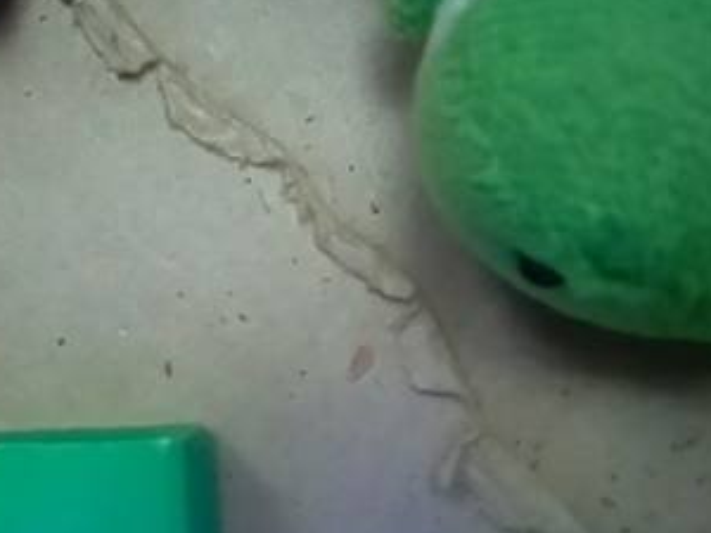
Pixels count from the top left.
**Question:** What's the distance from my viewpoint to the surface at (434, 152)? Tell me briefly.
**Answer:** Somewhere near 6.6 centimeters.

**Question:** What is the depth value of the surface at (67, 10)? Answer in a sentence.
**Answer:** I'd estimate 8.8 centimeters.

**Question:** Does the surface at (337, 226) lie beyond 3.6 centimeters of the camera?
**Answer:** Yes

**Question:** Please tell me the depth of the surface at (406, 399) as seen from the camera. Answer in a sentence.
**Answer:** It's 8.6 centimeters away.

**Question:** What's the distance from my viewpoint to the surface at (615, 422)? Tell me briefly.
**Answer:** Somewhere near 8.7 centimeters.

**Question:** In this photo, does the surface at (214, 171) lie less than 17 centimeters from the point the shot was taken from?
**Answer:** Yes

